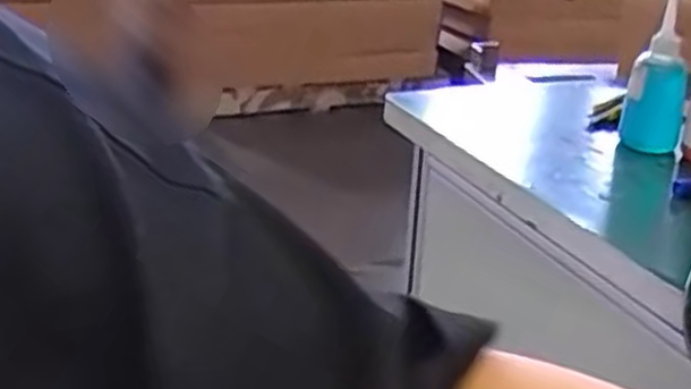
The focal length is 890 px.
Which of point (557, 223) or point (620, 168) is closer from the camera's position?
point (557, 223)

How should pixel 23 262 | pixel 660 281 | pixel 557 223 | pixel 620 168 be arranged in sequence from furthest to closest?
pixel 620 168 → pixel 557 223 → pixel 660 281 → pixel 23 262

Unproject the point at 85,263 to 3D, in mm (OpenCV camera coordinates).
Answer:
(-62, 17, 223)

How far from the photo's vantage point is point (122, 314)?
23.0cm

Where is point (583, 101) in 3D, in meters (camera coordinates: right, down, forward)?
(0.302, -0.118, 1.090)

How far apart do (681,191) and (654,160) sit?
0.234 feet

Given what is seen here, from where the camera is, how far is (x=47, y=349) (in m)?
0.214

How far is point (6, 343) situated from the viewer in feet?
0.683

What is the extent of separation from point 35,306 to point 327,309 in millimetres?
95

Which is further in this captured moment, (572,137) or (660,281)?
(572,137)

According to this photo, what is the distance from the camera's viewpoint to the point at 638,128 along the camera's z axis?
97.1 cm

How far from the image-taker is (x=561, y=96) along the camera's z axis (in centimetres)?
114.6

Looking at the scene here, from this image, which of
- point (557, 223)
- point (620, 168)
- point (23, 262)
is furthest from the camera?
point (620, 168)

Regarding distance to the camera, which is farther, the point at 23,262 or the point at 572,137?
the point at 572,137

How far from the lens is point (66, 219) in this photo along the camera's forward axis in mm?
221

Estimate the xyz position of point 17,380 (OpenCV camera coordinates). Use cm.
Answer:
(-7.3, 4.2, 20.9)

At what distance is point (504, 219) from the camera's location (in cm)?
89.0

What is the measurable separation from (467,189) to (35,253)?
751 mm

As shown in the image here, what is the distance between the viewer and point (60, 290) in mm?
217

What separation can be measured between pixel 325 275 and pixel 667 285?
1.395ft

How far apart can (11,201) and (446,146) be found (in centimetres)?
73.0

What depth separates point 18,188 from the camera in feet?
0.694

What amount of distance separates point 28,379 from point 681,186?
70.4cm
